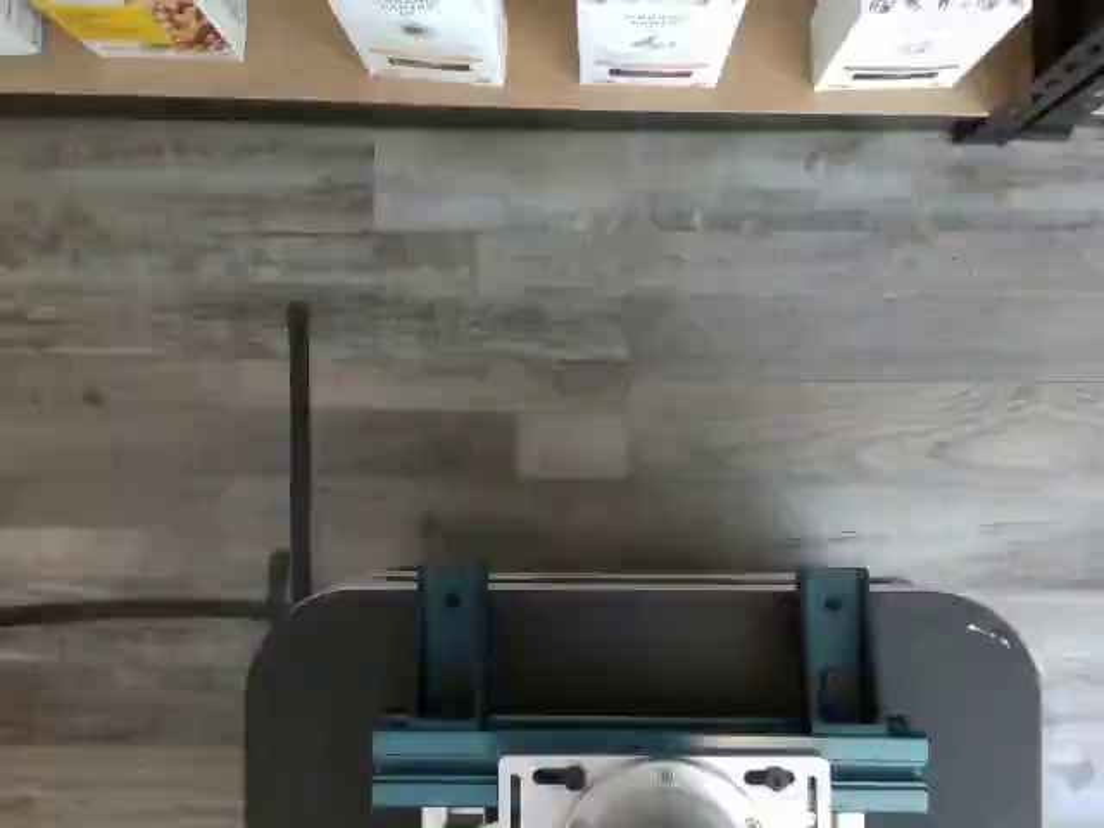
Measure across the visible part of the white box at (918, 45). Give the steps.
True span ≈ 14.5 cm
Endpoints: (813, 45), (994, 45)
Span in pixels = 994 − 813 = 181 px
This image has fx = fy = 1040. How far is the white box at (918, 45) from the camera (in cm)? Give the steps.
Depth = focal length × true span / span in pixels = 1040 × 14.5 / 181 = 83.3 cm
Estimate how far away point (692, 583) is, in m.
0.684
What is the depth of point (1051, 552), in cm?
97.7
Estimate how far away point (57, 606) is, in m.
1.000
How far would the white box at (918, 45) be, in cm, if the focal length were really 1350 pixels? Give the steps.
Depth = focal length × true span / span in pixels = 1350 × 14.5 / 181 = 108.1 cm
